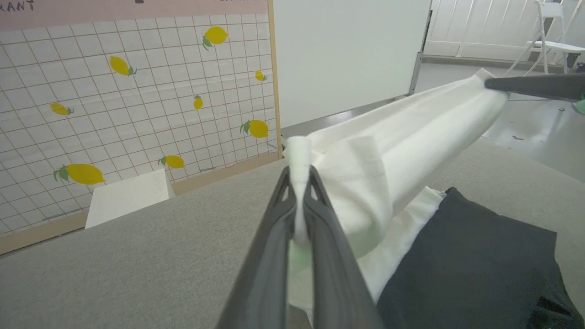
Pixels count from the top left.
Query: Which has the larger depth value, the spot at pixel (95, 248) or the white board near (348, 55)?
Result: the white board near (348, 55)
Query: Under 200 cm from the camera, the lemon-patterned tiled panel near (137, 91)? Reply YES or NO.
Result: YES
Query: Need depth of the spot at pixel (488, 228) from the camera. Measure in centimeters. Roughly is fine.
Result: 28 cm
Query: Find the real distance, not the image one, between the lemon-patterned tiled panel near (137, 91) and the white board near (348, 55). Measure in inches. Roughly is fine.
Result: 38 in
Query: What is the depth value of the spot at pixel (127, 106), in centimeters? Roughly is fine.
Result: 67 cm
